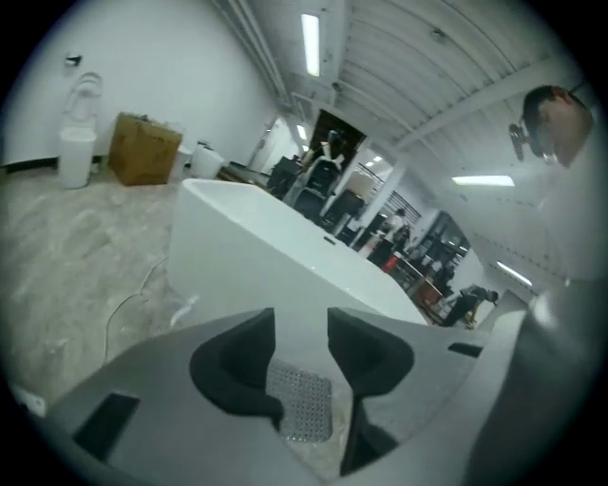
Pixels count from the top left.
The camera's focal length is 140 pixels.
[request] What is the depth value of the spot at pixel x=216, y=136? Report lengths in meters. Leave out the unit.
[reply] 2.378
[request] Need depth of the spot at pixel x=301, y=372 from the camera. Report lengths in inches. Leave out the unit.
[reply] 25.0
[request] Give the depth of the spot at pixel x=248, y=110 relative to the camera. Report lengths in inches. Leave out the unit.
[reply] 102.1
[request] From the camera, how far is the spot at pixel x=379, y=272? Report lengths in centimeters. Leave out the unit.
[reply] 101.0
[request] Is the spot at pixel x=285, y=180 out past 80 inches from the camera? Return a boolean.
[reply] true
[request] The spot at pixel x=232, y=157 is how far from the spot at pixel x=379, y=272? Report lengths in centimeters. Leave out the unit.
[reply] 418.0
